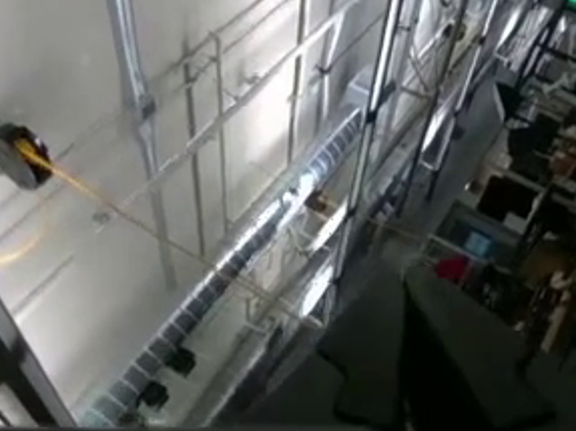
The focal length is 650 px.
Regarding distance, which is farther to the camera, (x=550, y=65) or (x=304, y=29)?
(x=550, y=65)

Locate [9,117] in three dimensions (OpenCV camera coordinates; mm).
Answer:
(-1207, -431, 2901)

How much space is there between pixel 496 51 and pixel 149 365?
3776 millimetres

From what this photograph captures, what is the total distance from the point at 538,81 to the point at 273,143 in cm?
232.9

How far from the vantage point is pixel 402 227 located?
215.11 inches

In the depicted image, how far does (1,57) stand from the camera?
2707 mm

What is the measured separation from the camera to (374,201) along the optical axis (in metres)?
5.66

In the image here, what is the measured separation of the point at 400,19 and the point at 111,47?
2.51m

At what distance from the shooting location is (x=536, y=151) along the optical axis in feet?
16.39

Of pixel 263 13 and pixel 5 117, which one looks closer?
pixel 5 117

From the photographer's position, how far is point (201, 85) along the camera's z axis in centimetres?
397.4

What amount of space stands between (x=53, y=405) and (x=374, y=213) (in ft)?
10.93

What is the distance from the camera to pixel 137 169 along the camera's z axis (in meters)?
3.87

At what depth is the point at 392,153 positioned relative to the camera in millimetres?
5640

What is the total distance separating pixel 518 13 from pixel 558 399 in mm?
5930

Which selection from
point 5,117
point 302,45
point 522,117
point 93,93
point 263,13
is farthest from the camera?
point 522,117

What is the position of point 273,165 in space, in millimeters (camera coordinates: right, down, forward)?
(-104, -411, 5313)

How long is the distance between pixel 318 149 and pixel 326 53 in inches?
31.98

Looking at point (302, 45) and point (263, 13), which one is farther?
point (302, 45)

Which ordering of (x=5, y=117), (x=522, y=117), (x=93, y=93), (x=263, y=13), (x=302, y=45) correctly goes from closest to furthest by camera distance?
(x=5, y=117) → (x=93, y=93) → (x=263, y=13) → (x=302, y=45) → (x=522, y=117)

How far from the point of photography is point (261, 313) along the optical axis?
220.95 inches

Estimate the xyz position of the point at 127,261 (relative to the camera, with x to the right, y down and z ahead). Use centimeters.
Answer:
(-100.3, 28.6, 421.3)

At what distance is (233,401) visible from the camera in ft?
18.04
